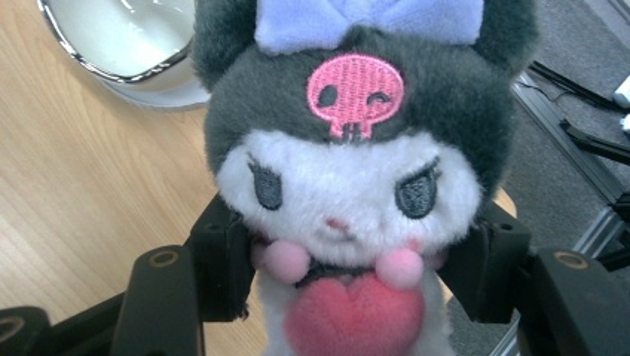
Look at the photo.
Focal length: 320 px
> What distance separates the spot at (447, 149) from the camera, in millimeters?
68 mm.
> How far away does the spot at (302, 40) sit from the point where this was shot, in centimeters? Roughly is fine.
7 cm.
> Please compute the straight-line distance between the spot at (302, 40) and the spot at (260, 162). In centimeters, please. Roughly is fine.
3 cm.
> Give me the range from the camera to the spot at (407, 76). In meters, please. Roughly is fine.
0.06 m.
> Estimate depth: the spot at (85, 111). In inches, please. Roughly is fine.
12 in.
